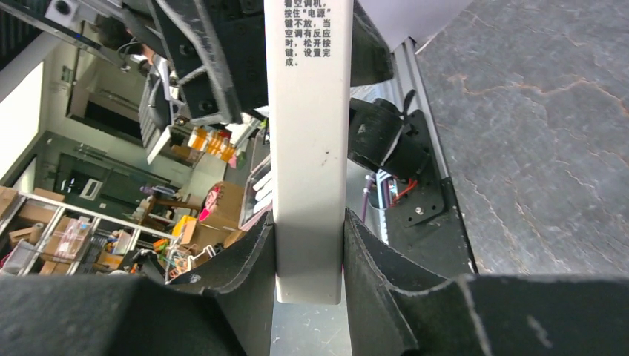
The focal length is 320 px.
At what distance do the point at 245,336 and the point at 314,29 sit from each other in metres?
0.096

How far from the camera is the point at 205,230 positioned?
239.7 cm

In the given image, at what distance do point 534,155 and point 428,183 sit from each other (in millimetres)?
134

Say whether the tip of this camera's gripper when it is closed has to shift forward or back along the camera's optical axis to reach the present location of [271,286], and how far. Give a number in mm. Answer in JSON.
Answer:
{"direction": "back", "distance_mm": 28}

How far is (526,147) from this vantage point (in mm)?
365

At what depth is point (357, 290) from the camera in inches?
3.98

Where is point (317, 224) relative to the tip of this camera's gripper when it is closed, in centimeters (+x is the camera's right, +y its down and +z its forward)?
(0.3, 0.1, -1.8)

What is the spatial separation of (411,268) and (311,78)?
0.071 metres

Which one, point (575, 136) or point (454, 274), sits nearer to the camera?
point (575, 136)

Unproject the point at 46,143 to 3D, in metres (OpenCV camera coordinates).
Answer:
(-3.551, -0.465, 4.225)

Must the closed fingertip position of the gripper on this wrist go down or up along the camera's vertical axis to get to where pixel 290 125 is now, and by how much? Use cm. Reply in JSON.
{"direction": "up", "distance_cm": 3.7}

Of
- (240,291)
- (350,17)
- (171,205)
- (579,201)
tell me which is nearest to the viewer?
(240,291)

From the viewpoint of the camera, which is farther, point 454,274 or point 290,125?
point 454,274

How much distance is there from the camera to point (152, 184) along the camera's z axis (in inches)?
184.73

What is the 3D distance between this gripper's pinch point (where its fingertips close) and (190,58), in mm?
108

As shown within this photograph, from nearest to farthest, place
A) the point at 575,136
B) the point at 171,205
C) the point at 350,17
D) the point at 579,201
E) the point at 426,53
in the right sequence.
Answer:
the point at 350,17 < the point at 579,201 < the point at 575,136 < the point at 426,53 < the point at 171,205

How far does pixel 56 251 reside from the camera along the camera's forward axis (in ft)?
10.567

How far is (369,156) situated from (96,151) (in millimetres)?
5144

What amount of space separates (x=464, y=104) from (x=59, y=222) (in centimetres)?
420.2

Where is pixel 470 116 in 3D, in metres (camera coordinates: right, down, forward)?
(0.222, -0.087, 0.448)

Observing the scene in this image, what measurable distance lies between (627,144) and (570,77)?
106 millimetres

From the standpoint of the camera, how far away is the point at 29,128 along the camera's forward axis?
4.131m

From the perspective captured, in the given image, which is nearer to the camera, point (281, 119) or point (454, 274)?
point (281, 119)

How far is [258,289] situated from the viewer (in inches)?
3.75

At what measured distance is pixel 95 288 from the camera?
3.3 centimetres

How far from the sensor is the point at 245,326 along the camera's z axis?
0.077 metres

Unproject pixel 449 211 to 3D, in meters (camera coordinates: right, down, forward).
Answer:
(0.178, 0.042, 0.416)
